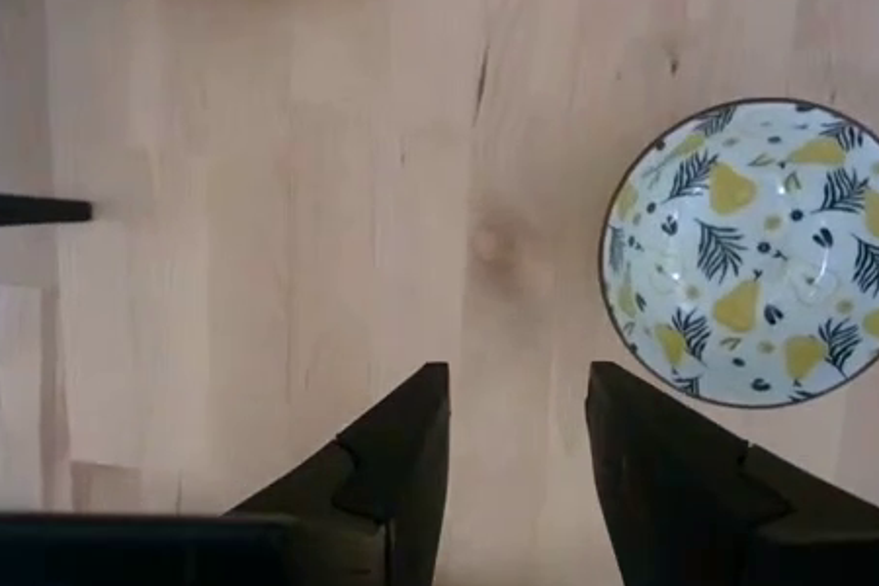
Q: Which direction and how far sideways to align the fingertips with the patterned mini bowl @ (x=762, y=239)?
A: 137 mm right
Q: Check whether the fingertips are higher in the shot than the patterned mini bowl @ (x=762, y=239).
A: No
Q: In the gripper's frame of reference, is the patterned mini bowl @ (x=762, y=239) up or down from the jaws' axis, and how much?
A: 25 mm down
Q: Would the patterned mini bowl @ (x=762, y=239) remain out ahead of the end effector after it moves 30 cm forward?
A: No
